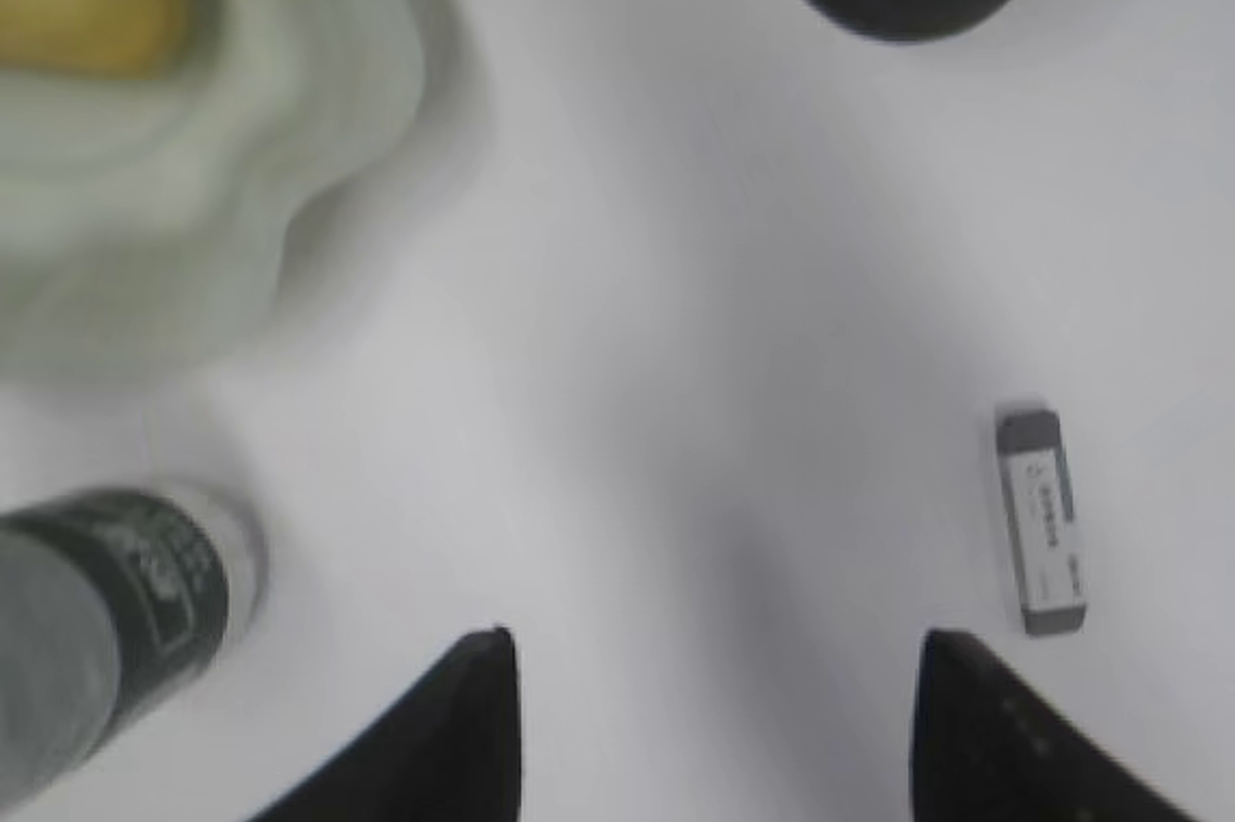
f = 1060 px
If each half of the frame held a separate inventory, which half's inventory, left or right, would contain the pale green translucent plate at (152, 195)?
Left
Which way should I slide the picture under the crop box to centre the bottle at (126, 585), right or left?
Right
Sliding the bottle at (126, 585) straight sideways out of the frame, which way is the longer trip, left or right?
Right
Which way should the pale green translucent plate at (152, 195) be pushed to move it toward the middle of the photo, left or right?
Right
